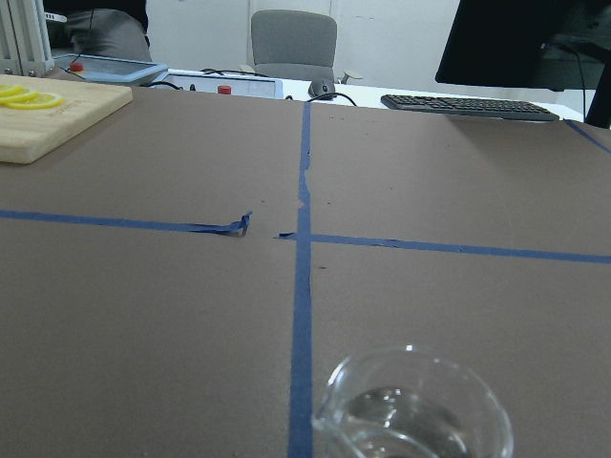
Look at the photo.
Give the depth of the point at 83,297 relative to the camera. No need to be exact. ~24 centimetres
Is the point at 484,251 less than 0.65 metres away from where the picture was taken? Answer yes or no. yes
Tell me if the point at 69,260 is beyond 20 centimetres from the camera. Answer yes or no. yes
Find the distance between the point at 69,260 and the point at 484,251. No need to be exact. ~28 centimetres
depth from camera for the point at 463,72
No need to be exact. ~71 centimetres
